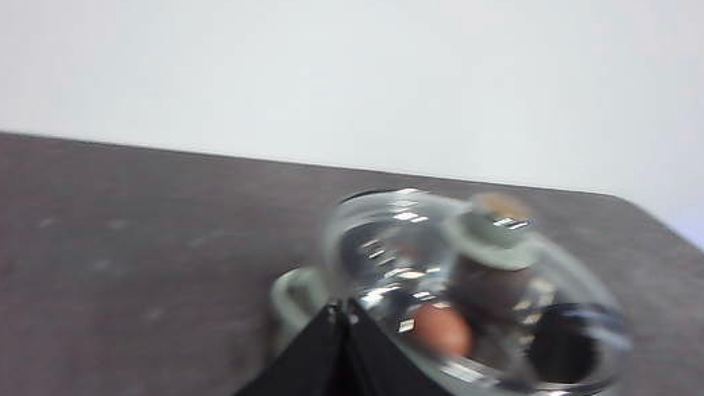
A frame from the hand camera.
As seen from the camera, a string stretched from the lid to the gripper would run in which direction, left or right?

Left

Is the lid lost if only the left half of the frame is kept?

Yes

